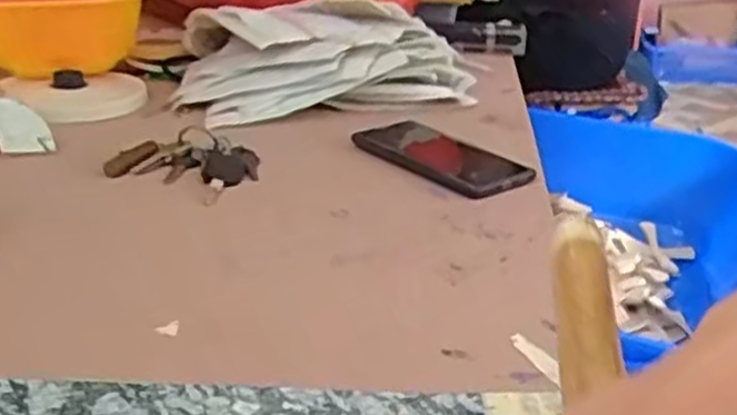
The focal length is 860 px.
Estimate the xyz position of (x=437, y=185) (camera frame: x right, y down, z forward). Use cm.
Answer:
(5.7, -1.8, 70.1)

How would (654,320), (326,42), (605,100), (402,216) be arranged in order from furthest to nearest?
(605,100), (654,320), (326,42), (402,216)

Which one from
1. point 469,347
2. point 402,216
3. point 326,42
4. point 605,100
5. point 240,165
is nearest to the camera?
point 469,347

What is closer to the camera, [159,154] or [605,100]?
[159,154]

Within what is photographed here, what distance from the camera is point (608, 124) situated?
158.9cm

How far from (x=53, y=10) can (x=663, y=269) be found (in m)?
0.984

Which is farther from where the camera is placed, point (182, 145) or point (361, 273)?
point (182, 145)

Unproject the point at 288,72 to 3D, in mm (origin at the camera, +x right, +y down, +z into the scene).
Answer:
(-77, -130, 850)

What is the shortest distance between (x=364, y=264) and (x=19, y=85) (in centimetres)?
48.1

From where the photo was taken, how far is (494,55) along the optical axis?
1.133 meters

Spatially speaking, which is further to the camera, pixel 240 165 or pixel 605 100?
pixel 605 100

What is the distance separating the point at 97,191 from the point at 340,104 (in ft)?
0.894

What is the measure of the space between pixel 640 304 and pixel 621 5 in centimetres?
58.1

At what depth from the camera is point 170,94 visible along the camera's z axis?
927 mm

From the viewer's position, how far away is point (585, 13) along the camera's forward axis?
1539 mm

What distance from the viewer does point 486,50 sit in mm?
1138

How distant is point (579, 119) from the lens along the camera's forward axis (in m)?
1.564

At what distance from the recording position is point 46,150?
2.452 feet

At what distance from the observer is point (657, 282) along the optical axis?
1.350 meters

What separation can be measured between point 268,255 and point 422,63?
1.256 ft

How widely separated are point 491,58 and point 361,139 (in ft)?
1.342

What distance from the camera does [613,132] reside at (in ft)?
5.137

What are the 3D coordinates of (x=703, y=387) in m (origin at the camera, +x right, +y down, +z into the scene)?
(0.064, 0.035, 0.162)
